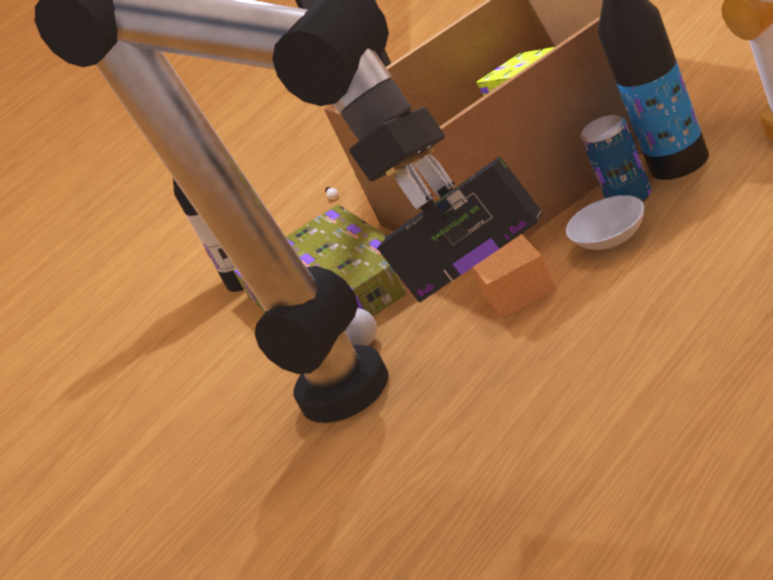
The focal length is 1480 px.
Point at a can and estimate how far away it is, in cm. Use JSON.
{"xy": [615, 158], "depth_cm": 203.8}
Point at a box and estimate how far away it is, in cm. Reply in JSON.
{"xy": [468, 231], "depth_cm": 168.4}
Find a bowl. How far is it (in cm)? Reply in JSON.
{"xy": [606, 222], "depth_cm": 206.5}
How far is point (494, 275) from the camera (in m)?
1.96
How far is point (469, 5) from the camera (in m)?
3.03
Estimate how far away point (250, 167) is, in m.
2.79
